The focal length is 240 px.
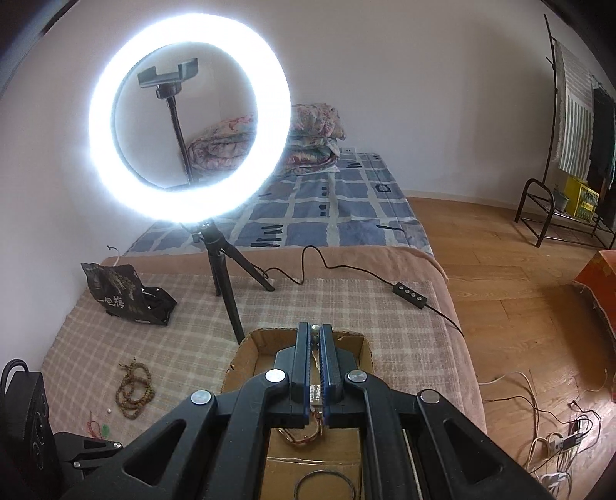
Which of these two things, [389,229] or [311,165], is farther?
[311,165]

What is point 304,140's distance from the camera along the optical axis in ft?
3.02

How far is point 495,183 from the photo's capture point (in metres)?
1.30

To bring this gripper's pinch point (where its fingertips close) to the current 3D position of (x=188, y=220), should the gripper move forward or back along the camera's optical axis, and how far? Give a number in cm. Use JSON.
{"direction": "forward", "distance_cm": 15.2}

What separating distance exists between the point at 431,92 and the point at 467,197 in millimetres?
818

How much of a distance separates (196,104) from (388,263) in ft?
4.27

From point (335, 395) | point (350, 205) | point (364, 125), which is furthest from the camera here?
point (364, 125)

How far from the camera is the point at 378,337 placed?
359 mm

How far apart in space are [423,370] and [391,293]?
0.17 m

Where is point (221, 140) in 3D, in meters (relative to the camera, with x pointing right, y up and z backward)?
(-0.403, 0.584, -0.919)

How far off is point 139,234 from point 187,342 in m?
0.66

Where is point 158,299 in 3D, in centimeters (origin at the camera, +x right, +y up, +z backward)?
(-29.4, -6.2, -39.0)

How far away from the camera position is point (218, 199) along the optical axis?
0.26 meters

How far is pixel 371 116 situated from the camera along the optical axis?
3.962ft

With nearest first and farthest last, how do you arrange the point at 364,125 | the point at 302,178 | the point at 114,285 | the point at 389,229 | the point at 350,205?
the point at 114,285
the point at 389,229
the point at 350,205
the point at 302,178
the point at 364,125

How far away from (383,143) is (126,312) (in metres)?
1.55

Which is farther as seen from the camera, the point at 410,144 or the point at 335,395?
the point at 410,144

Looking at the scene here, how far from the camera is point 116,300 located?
39.0 cm

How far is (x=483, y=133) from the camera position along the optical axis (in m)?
1.09

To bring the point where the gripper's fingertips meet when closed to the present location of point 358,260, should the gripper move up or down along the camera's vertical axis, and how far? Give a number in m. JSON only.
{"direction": "up", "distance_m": 0.051}

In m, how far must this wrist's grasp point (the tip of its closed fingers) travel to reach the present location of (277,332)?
0.20

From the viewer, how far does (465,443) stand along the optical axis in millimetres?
42

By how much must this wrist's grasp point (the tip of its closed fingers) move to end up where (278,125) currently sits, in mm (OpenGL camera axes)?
(-32, 178, -74)

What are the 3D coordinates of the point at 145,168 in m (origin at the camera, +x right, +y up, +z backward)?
(-0.677, 0.408, -0.742)

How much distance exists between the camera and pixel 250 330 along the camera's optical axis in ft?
1.29

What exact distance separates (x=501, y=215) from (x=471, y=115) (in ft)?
2.47
